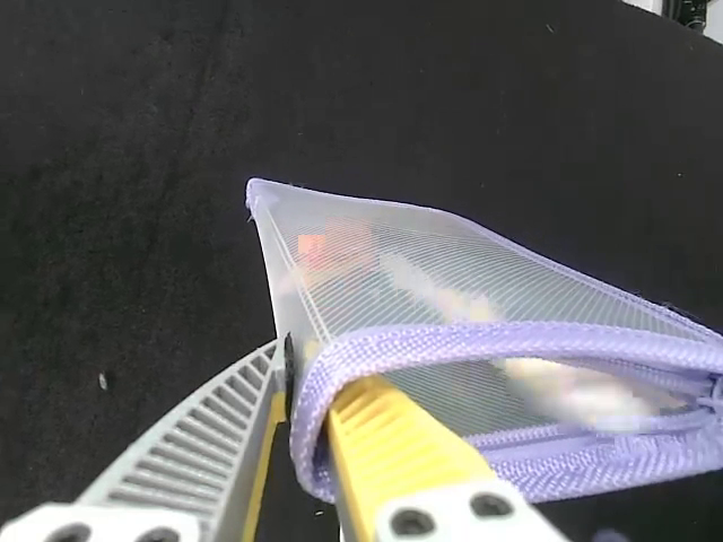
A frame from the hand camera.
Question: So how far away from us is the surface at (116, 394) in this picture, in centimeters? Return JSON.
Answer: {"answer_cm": 24.7}

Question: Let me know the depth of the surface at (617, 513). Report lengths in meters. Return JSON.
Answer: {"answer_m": 0.315}

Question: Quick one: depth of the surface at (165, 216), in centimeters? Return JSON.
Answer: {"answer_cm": 26.4}

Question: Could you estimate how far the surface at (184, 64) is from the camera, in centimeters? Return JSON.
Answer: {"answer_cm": 28.0}

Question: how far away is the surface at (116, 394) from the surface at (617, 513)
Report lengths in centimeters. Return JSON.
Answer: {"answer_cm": 29.7}

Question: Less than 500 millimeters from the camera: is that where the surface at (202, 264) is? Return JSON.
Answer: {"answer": true}

